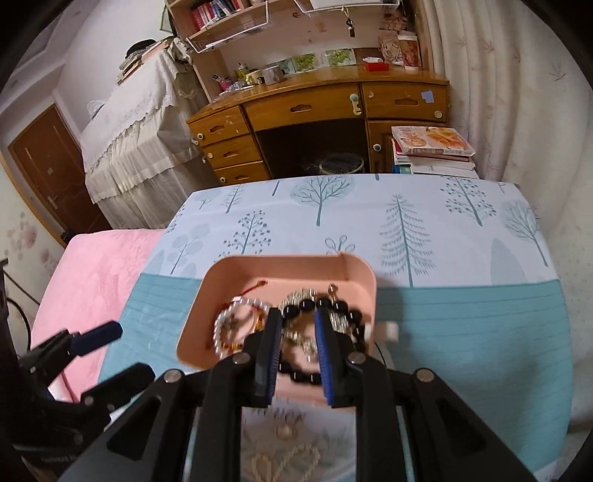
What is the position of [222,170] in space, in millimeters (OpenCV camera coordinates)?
(-412, -469, 1138)

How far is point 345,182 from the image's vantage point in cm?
33.8

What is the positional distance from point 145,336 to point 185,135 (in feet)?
3.79

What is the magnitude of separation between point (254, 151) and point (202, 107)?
1.638 ft

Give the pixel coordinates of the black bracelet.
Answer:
[301,376]

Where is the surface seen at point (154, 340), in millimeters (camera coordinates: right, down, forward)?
(-199, 119, 254)

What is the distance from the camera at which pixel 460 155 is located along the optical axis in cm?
50.1

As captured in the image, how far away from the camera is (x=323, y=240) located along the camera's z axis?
0.919 ft

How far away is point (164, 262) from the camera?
1.137 ft

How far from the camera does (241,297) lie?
0.787 feet

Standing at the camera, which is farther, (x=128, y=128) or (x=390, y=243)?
(x=128, y=128)

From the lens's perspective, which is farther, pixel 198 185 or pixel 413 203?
pixel 198 185

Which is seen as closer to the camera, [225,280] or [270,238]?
[225,280]

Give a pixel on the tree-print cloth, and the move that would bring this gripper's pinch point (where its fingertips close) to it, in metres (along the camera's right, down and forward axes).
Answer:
[463, 323], offset (0.161, 0.029, 0.041)

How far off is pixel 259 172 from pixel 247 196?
0.79 m

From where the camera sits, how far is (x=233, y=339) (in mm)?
225

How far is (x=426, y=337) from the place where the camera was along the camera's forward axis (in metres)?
0.18

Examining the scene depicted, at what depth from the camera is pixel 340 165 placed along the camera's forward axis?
3.654ft

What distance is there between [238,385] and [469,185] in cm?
38.4
